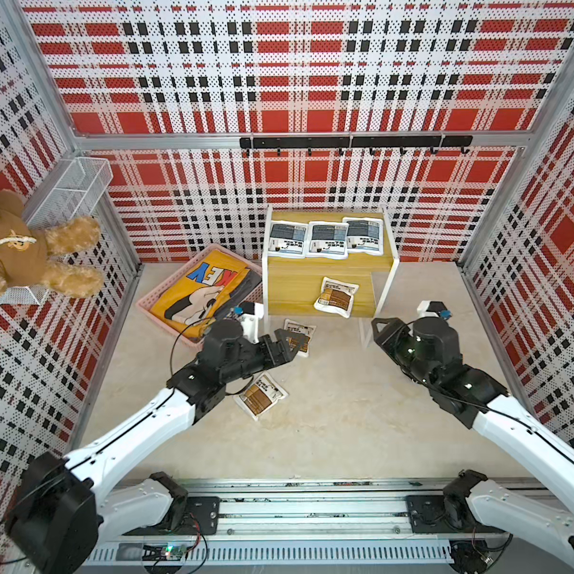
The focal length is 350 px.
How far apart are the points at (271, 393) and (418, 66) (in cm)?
85.5
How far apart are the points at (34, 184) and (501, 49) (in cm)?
109.0
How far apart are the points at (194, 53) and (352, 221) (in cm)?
51.4
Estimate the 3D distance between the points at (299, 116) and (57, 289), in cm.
67.9
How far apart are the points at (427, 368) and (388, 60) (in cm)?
68.9
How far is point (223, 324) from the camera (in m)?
0.62
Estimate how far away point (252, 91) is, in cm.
84.1
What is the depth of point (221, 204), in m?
1.11
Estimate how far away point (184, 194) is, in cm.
107.5
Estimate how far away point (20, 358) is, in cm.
74.8
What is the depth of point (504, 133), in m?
0.91
